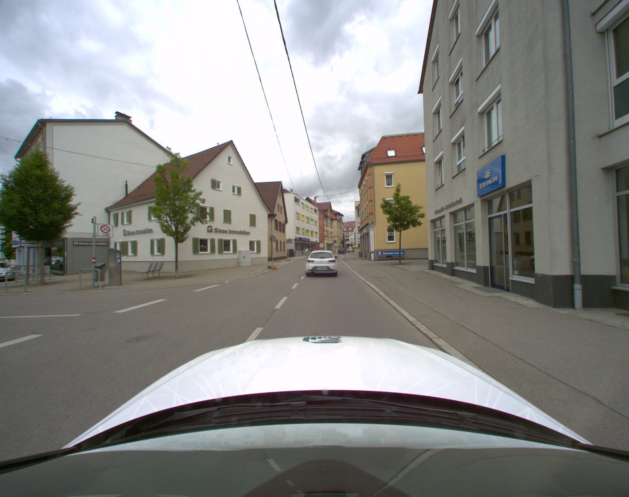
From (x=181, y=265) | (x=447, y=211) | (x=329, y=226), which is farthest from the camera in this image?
(x=329, y=226)

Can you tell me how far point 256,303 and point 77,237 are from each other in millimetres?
22120

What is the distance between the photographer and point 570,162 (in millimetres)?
5135

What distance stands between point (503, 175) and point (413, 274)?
6608mm

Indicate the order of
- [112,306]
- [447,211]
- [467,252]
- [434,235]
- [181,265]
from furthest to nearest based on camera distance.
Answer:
[181,265]
[434,235]
[447,211]
[467,252]
[112,306]

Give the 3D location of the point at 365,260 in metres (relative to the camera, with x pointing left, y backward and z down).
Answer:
(-5.36, -27.19, 1.54)

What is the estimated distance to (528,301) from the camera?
19.0 ft

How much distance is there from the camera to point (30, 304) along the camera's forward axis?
752 centimetres

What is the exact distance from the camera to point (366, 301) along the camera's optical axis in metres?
6.89

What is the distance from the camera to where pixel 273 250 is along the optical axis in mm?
29986

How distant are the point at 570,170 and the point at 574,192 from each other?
48cm

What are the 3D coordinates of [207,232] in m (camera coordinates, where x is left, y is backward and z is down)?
(8.73, -18.44, -1.14)

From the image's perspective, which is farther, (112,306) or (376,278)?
(376,278)

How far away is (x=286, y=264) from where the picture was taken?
79.4ft

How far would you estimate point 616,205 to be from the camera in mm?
5100

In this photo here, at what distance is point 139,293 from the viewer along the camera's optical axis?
9.04 m

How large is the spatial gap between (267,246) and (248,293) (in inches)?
655

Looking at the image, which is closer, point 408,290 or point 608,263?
point 608,263

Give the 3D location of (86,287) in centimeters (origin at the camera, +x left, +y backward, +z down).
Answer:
(1082, -1099, 185)

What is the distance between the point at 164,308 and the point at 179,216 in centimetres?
887

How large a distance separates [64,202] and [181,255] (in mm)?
6409

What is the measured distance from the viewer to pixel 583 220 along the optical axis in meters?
5.22
